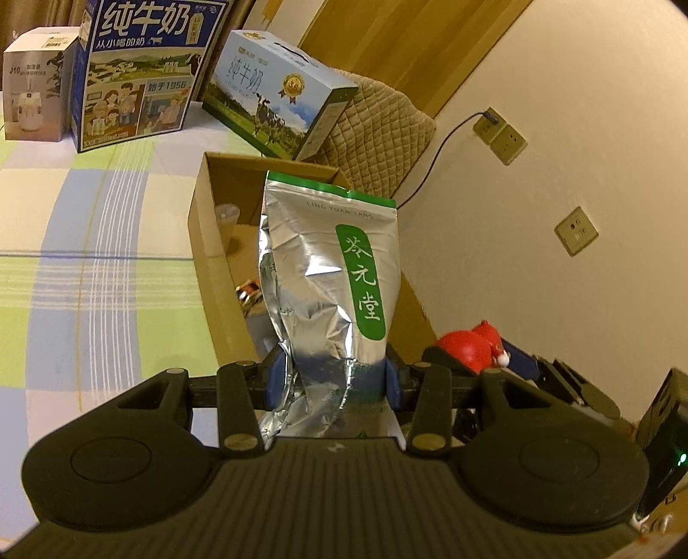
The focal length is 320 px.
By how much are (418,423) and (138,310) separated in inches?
14.35

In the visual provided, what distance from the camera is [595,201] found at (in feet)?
1.76

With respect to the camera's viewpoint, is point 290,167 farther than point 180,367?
Yes

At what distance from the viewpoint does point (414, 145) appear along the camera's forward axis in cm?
90.8

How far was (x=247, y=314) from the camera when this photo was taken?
15.91 inches

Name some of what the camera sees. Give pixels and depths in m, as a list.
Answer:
- silver foil pouch (327, 274): 0.135 m

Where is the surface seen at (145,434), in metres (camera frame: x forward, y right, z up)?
(0.055, -0.042, -0.035)

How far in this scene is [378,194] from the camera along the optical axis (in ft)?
3.32

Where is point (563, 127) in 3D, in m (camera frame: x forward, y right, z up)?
(0.581, 0.559, 0.355)

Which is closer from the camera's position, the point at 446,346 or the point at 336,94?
the point at 446,346

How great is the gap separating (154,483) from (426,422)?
0.06m

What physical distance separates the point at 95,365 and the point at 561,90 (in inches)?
41.26

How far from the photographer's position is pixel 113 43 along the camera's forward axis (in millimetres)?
282

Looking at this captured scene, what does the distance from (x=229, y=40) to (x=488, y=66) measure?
72.0 centimetres

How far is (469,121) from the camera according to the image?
2.646 feet

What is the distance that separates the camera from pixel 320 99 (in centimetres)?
51.3

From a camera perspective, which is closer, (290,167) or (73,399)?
(73,399)

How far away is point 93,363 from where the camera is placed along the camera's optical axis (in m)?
0.26
